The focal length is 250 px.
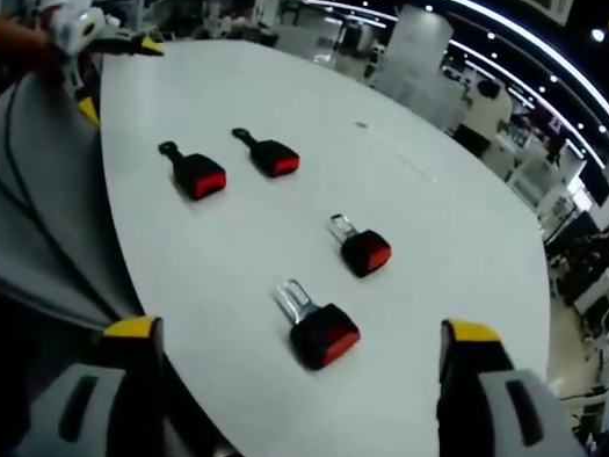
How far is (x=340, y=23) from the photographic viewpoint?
419.2 cm

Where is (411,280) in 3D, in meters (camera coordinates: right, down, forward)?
(0.142, 0.069, 0.300)

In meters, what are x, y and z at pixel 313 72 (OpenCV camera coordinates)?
(0.056, -0.771, 1.041)

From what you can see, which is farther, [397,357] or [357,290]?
[357,290]

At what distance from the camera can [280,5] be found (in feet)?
12.252

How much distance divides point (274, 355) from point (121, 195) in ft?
0.885

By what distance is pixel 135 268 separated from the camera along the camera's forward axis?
0.203 meters

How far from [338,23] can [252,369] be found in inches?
250.82

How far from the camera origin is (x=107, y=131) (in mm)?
332

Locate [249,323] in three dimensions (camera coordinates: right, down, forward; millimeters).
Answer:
(-49, 87, 209)

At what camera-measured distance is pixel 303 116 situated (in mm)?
567

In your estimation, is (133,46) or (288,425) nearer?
(288,425)

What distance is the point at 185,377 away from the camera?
0.514 ft

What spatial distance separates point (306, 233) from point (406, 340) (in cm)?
17.6

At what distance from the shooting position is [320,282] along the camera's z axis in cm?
26.1

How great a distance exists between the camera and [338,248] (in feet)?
0.988

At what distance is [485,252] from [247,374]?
48.7 centimetres

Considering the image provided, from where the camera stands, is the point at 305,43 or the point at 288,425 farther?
the point at 305,43

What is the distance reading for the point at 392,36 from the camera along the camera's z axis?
3.655 meters

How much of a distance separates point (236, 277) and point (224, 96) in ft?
1.703

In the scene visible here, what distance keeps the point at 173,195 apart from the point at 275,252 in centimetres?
15.2

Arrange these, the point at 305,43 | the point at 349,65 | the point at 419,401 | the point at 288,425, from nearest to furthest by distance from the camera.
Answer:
the point at 288,425 → the point at 419,401 → the point at 305,43 → the point at 349,65

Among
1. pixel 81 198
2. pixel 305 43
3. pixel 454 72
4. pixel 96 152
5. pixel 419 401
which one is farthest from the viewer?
pixel 454 72
